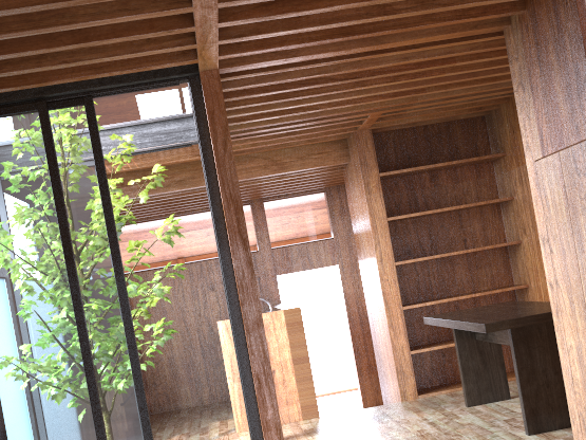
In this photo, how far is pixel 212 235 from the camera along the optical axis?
10.3 metres

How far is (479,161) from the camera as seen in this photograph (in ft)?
26.6

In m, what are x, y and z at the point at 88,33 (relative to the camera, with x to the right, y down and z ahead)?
(-0.86, -0.78, 4.03)

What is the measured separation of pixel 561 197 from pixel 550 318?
105cm

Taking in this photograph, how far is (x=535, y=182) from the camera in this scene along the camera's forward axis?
5.00 meters

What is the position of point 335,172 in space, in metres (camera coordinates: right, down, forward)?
(0.41, -0.45, 9.10)

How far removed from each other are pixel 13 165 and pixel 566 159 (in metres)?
2.75

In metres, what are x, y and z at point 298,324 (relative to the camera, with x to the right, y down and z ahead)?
(0.04, 0.87, 7.75)

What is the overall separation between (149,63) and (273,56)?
675 mm

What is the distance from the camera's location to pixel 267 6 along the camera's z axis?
410cm

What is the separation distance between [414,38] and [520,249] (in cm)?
350

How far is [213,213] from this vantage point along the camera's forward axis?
4881 millimetres

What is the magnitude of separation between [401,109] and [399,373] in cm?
220

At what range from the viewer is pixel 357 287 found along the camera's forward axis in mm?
10308

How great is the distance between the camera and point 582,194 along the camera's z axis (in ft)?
14.5

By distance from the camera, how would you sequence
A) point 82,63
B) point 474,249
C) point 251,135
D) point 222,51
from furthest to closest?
point 474,249 > point 251,135 > point 222,51 > point 82,63

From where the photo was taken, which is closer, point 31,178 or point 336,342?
point 31,178

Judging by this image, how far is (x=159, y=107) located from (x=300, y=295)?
19.3ft

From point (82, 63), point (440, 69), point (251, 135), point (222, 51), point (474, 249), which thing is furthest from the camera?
point (474, 249)

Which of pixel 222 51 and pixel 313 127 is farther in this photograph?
pixel 313 127

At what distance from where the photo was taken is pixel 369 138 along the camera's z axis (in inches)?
311

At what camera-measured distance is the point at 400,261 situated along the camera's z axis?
7831mm

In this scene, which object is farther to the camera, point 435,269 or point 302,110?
point 435,269
